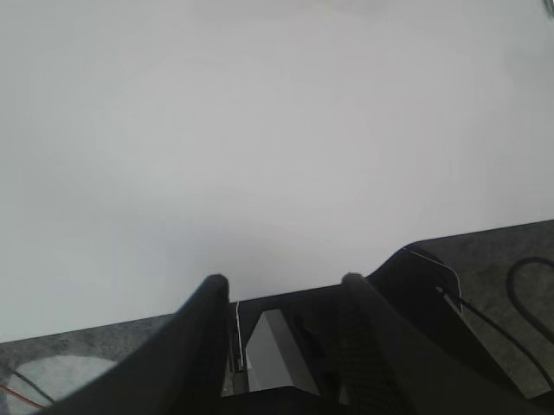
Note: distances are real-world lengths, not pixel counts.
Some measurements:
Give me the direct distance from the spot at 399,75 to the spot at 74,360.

121.1 centimetres

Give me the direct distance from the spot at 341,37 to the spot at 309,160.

10.6 centimetres

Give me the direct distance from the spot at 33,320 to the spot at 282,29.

29.0 centimetres

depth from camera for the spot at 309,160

34.5 centimetres

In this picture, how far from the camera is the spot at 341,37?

35.3 centimetres

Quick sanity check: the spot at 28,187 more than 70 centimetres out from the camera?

No

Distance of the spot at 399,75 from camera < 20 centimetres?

No

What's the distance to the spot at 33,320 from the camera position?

31.1 centimetres

